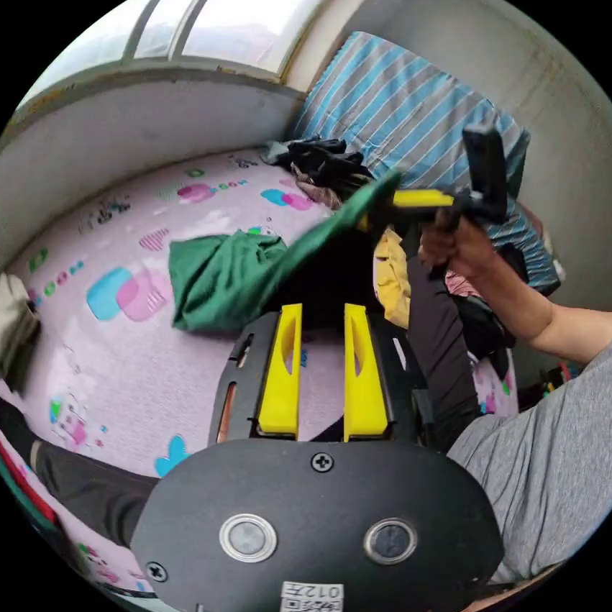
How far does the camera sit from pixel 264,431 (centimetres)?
6
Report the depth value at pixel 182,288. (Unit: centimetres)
47
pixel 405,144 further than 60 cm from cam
yes
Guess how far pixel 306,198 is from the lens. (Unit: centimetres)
98
